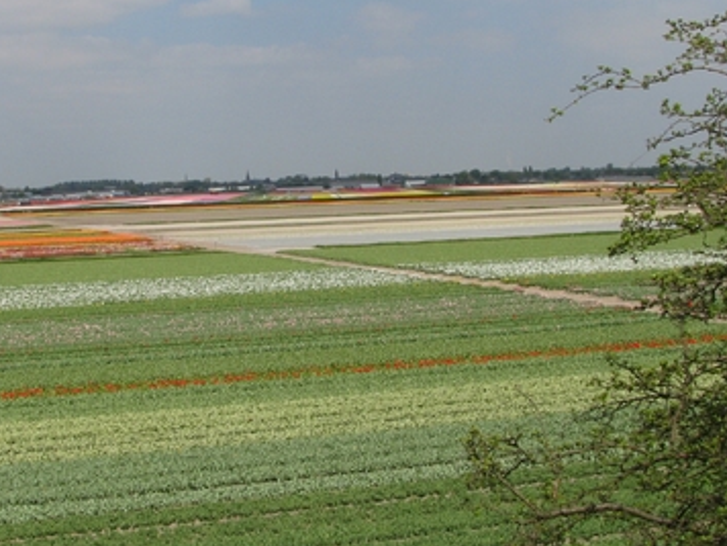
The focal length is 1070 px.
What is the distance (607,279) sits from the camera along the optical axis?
136 ft

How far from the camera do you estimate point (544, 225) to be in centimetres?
7374

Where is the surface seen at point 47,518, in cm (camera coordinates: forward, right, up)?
(1373, -409, -318)

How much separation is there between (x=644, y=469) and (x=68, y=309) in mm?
32317

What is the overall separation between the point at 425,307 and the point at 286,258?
2087 cm

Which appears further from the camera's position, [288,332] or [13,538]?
[288,332]

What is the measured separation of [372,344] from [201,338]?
5165 millimetres

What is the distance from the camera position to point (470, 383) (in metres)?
22.5

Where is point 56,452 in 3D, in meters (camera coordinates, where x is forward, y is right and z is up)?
(17.38, -5.06, -2.96)

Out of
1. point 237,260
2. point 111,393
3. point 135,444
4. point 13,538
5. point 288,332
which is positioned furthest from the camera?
point 237,260

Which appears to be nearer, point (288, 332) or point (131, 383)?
point (131, 383)

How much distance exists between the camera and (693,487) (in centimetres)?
711

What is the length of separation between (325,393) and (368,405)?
1.53m

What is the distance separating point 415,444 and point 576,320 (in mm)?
14833

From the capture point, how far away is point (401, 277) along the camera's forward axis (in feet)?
145

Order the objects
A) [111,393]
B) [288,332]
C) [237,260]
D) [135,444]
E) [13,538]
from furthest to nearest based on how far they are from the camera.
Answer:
1. [237,260]
2. [288,332]
3. [111,393]
4. [135,444]
5. [13,538]

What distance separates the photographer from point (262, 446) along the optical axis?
17459mm

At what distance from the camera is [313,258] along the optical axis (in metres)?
54.2

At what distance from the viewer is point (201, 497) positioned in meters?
14.6

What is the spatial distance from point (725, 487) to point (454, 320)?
25059 mm

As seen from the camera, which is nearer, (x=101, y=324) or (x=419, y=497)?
(x=419, y=497)

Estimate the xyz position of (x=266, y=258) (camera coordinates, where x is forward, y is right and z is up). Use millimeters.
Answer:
(54782, -4991, 730)

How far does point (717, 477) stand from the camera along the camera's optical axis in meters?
7.09
